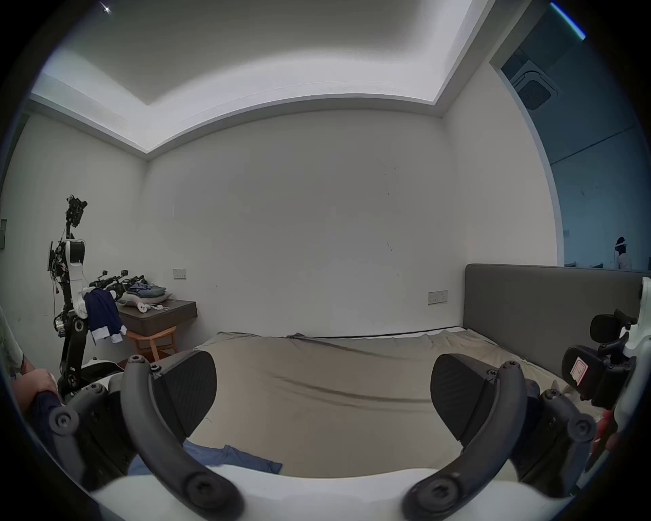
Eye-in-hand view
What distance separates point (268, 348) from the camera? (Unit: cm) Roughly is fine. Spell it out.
one hundred fifteen centimetres

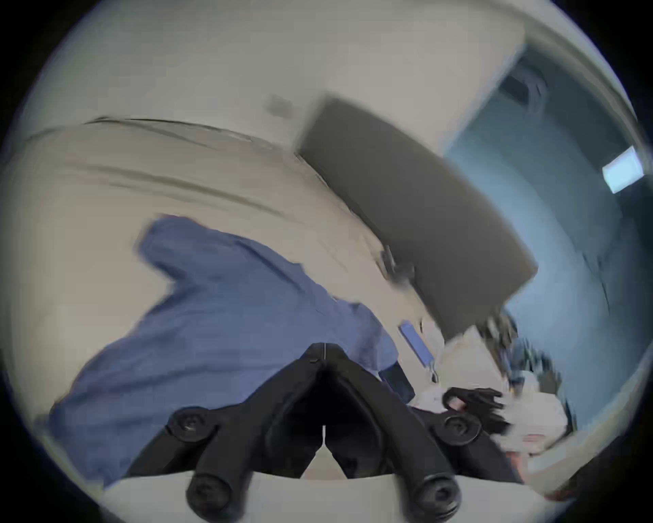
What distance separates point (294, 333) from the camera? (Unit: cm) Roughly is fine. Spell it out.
thirty-six centimetres

